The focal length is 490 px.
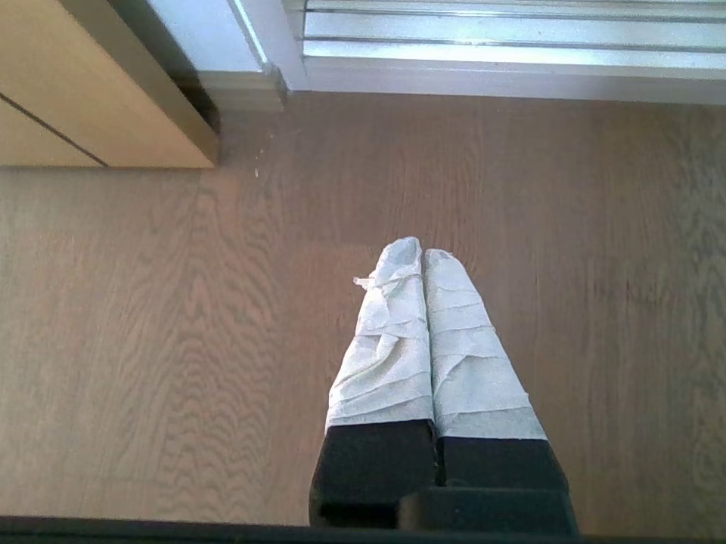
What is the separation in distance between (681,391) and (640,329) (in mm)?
86

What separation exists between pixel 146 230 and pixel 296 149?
0.232 metres

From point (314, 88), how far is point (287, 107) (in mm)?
46

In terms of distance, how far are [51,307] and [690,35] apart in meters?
0.868

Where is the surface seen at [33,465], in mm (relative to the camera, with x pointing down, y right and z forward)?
(248, -420, 622)

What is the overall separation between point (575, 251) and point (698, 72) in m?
0.261

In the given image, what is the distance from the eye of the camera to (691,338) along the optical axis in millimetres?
597

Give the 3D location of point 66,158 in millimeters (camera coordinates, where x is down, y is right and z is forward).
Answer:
(-148, -386, 641)

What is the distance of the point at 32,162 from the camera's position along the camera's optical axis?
0.661 metres

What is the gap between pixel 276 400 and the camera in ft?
2.016

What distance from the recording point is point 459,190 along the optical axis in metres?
0.650

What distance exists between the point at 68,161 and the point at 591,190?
693 mm

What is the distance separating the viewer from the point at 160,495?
0.604m

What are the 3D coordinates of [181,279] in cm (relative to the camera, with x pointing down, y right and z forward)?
(0.9, -24.0, 65.0)

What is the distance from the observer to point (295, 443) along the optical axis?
603 mm

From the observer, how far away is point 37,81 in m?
0.458

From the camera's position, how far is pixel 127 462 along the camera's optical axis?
24.18 inches

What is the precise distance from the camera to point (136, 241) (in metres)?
0.664
